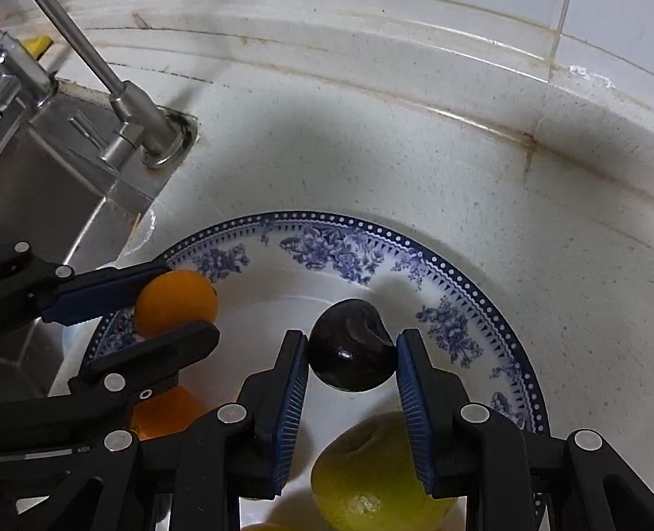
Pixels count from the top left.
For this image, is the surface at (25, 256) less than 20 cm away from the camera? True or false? true
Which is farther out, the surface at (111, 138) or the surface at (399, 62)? The surface at (111, 138) is further.
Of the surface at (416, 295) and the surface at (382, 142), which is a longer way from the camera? I think the surface at (382, 142).
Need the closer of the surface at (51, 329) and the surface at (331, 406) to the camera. The surface at (331, 406), it seems.
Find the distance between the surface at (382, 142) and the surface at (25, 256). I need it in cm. Estimated: 18.1 cm.
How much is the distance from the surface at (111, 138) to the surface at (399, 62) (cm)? It comes to 17.7 cm.
